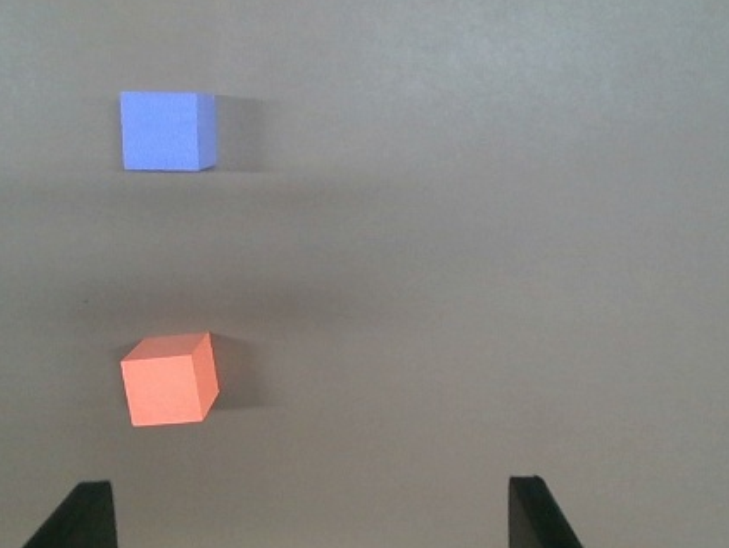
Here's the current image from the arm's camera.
<question>How far must you still advance to be level with the purple block at pixel 166,133 in m?</question>
<answer>0.368m</answer>
<question>How far must you still advance to be level with the orange block at pixel 166,381 in m?</question>
<answer>0.392m</answer>
<question>How far left or right should I steer the arm to line up with the purple block at pixel 166,133 in m?</question>
<answer>0.132m left</answer>
<question>In the photo, does the orange block at pixel 166,381 appear to the left of the hand?</question>
<answer>Yes</answer>
